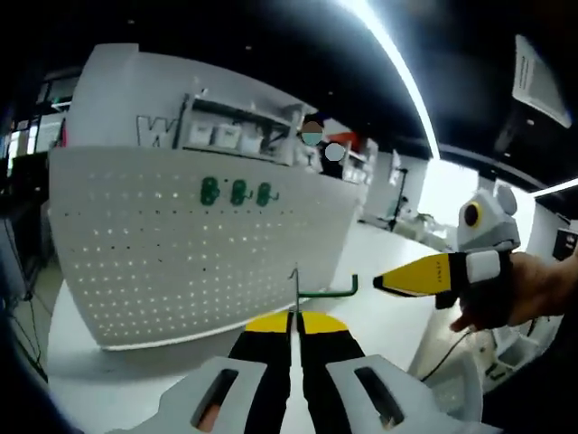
Tell me the distance from the camera to the spot at pixel column 221, row 112.
A: 771.1 cm
B: 409.7 cm
C: 217.6 cm
C
Give the range difference of the spot at pixel column 431, row 130 relative to the white table at column 379, row 253.
A: 148.9 cm
B: 255.1 cm
A
Compute the depth of the white pegboard at column 181, row 244 in camera coordinates.
A: 26.3 cm
B: 12.9 cm
A
Depth to the spot at pixel column 254, row 263, please.
A: 86.3 cm
B: 130.6 cm
C: 37.7 cm
D: 57.1 cm
C
Find which of the spot at pixel column 430, row 211 and the spot at pixel column 185, row 195 lies farther from the camera.
A: the spot at pixel column 185, row 195
B: the spot at pixel column 430, row 211
B
The spot at pixel column 173, row 195 and the spot at pixel column 356, row 259: how much farther off is the second one?
A: 15.7 cm
B: 74.1 cm
C: 34.1 cm
B
